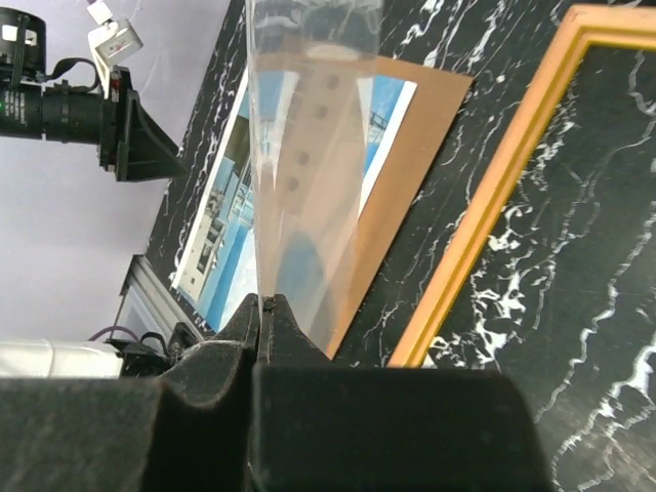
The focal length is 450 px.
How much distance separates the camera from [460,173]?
426 millimetres

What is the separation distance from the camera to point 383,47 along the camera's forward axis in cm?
49.9

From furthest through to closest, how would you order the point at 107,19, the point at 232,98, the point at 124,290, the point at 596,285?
the point at 124,290 → the point at 232,98 → the point at 107,19 → the point at 596,285

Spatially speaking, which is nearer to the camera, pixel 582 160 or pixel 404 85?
pixel 582 160

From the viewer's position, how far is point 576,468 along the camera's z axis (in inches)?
13.43

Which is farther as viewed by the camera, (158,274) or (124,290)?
(124,290)

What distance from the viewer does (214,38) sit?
732 mm

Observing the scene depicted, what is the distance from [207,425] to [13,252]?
2.643 feet

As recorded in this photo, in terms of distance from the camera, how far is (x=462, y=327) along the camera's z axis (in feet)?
1.338

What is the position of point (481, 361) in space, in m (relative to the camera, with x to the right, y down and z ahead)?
(0.131, 0.099, 0.394)

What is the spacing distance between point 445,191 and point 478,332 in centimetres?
13.3

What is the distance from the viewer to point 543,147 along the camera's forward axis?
1.251 ft

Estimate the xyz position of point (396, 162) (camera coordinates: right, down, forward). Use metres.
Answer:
(0.069, -0.087, 0.471)

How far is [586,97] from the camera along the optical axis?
365 millimetres

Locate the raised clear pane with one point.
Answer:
(313, 153)

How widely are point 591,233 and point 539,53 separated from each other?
159 mm

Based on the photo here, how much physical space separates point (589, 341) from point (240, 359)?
0.337m

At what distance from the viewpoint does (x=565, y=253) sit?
0.363 metres
